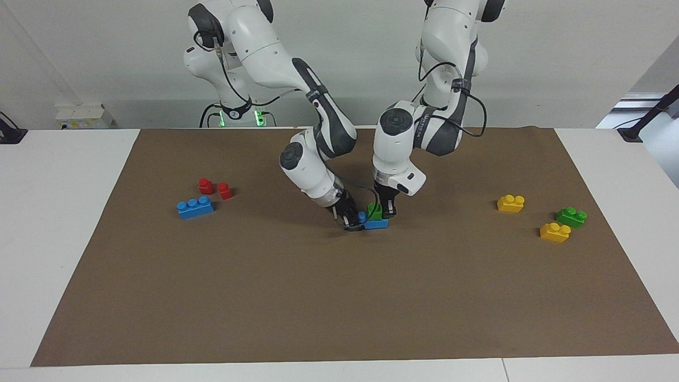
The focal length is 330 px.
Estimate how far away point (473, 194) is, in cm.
107.0
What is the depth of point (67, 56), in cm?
161.6
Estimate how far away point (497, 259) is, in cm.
93.9
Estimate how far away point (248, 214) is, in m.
1.017
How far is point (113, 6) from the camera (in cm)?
144.2
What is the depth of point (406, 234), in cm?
98.5
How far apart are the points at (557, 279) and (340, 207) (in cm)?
64.1
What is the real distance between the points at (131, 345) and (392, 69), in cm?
163.5
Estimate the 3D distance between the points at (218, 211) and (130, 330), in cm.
37.8
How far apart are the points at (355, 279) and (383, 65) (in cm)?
127.2
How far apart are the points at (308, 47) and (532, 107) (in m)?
1.443
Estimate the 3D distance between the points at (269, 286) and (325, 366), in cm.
24.9
